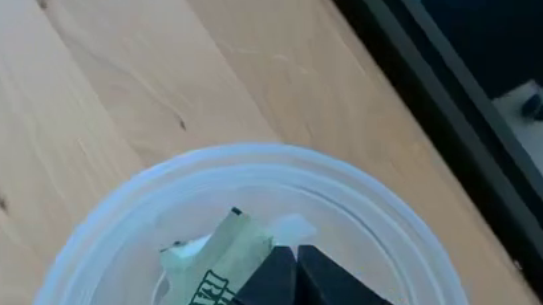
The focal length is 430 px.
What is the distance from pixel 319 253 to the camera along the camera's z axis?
9.8cm

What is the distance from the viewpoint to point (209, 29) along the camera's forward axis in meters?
0.169

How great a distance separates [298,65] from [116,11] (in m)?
0.073

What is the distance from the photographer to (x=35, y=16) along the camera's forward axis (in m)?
0.161

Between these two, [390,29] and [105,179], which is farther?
[390,29]

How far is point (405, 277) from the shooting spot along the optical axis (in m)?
0.162

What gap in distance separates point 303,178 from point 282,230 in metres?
0.021

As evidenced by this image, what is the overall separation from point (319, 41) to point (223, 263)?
0.321 ft

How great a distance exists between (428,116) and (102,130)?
0.410 ft

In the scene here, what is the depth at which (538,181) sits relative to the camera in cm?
17.2

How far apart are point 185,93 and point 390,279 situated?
4.11 inches

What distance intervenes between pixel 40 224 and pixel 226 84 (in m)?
0.086

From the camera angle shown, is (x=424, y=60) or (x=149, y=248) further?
(x=424, y=60)

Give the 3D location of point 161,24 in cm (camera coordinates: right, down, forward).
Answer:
(-4.3, -4.9, 16.7)

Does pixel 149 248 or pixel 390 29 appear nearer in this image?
pixel 149 248

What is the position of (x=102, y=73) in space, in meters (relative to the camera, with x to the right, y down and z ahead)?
(-0.064, -0.030, 0.160)

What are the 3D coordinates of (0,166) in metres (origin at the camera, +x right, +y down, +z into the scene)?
(-0.098, 0.005, 0.148)

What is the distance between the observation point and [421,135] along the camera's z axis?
174mm

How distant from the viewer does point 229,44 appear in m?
0.169

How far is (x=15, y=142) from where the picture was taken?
15.1 centimetres

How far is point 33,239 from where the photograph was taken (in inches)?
5.72
